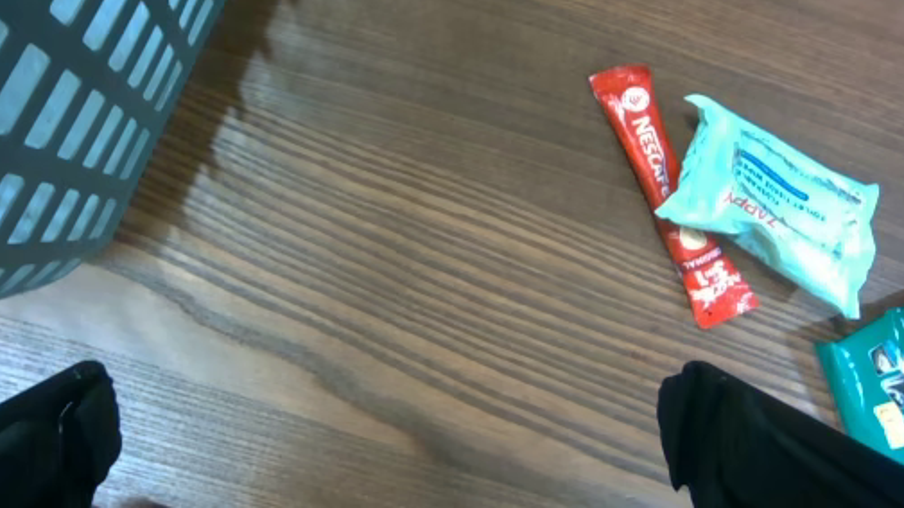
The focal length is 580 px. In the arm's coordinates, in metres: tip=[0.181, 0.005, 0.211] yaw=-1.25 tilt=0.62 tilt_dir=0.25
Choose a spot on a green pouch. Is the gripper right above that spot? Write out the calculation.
Green pouch: pixel (895, 370)
Going straight down, the gripper lands at: (375, 313)
Error right in the image ≈ 0.282 m
Error up in the image ≈ -0.029 m
Image right, in the arm's axes = (cos(yaw), sin(yaw)) = (cos(-1.25), sin(-1.25)) = (0.315, -0.949)
Image up, in the arm's axes = (-sin(yaw), cos(yaw)) = (0.949, 0.315)
Move = error right · image right + error up · image up = 0.282 · (0.315, -0.949) + (-0.029) · (0.949, 0.315) = (0.061, -0.277) m
Goal = tip + move = (0.181, 0.005) + (0.061, -0.277) = (0.242, -0.272) m
Distance to move = √(0.061² + (-0.277)²) = 0.284 m
Lined up (within 0.02 m)? 0.284 ≥ 0.02, so no
